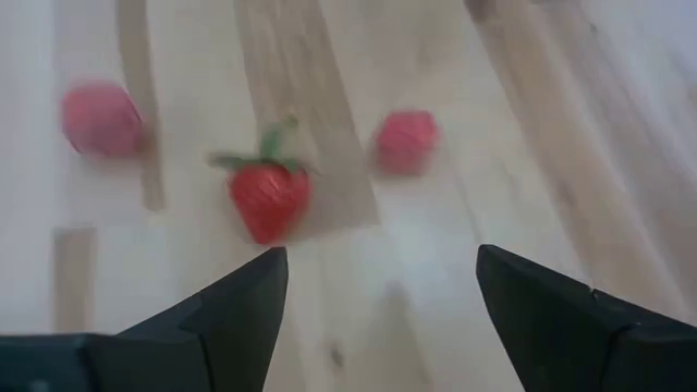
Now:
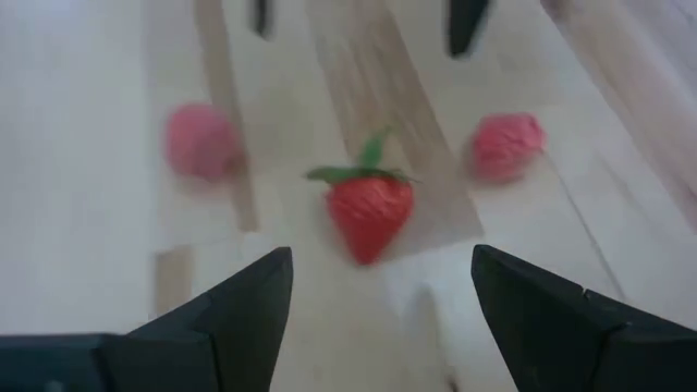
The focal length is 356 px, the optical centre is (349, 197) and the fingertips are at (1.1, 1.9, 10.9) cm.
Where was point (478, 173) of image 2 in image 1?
[381, 164]
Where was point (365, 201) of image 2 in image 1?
[259, 190]
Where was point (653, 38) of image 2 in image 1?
[559, 44]
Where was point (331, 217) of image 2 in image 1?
[232, 201]
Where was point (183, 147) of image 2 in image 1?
[81, 126]
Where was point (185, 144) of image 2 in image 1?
[83, 122]
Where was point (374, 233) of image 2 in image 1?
[267, 219]
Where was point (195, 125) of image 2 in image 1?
[93, 105]
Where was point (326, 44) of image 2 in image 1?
[249, 26]
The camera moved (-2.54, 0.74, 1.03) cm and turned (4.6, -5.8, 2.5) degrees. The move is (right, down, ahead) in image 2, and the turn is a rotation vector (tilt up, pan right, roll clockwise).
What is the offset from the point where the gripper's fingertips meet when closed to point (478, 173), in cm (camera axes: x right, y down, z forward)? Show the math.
Same point in image 1: (381, 164)
Lens distortion: small
Corrected for the turn = (381, 164) rotated by (-4.6, 5.8, -2.5) degrees = (417, 190)
Shift in x = 417 - 478 = -61 px
Pixels from centre = 417 - 349 = 68 px
Depth = (focal length * move right - pixels from centre * move ahead) / shift = (356 * (-2.54) - 68 * 1.03) / (-61) = (-904.24 - 70.04) / (-61) = -974.28 / (-61) = 16.0 cm
Right of the camera = (x - centre x) * depth / focal length = (478 - 349) * 16.0 / 356 = 5.8 cm
Down from the camera = (y - centre y) * depth / focal length = (173 - 197) * 16.0 / 356 = -1.1 cm
Offset = (right, down, depth) - fingertips = (5.8, -1.1, 16.0) - (1.1, 1.9, 10.9) = (4.7, -3.0, 5.1) cm
Between the fingers? no
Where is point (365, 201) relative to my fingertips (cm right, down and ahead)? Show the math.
Same point in image 1: (259, 190)
Lens distortion: small
Corrected for the turn = (259, 190) rotated by (-4.6, 5.8, -2.5) degrees = (297, 222)
Shift in x = 297 - 365 = -68 px
Pixels from centre = 297 - 349 = -52 px
Depth = (focal length * move right - pixels from centre * move ahead) / shift = (356 * (-2.54) - (-52) * 1.03) / (-68) = (-904.24 - (-53.56)) / (-68) = -850.68 / (-68) = 12.5 cm
Right of the camera = (x - centre x) * depth / focal length = (365 - 349) * 12.5 / 356 = 0.6 cm
Down from the camera = (y - centre y) * depth / focal length = (201 - 197) * 12.5 / 356 = 0.1 cm
Offset = (right, down, depth) - fingertips = (0.6, 0.1, 12.5) - (1.1, 1.9, 10.9) = (-0.5, -1.8, 1.6) cm
Between the fingers? no
